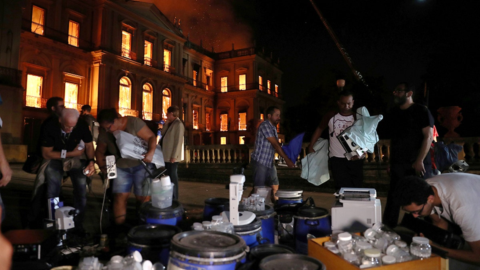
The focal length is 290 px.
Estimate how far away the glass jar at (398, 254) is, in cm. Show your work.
Edge pixels: (386, 250), (412, 258)
Real size ≈ 19.2 cm
Apparent size = √((412 - 386)² + (258 - 250)²) = 27 px
Depth = focal length × real size / apparent size = 290 × 19.2 / 27 = 206.2 cm
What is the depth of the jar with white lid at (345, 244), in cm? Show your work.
Edge pixels: (342, 232), (342, 255)
Real size ≈ 16.7 cm
Apparent size = 255 - 232 = 23 px
Depth = focal length × real size / apparent size = 290 × 16.7 / 23 = 210.6 cm
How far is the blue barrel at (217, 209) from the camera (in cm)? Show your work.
Edge pixels: (203, 208), (228, 208)
Real size ≈ 30.5 cm
Apparent size = 228 - 203 = 25 px
Depth = focal length × real size / apparent size = 290 × 30.5 / 25 = 353.8 cm
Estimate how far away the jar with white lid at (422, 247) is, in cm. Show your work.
Edge pixels: (420, 236), (420, 258)
Real size ≈ 15.1 cm
Apparent size = 258 - 236 = 22 px
Depth = focal length × real size / apparent size = 290 × 15.1 / 22 = 199.0 cm
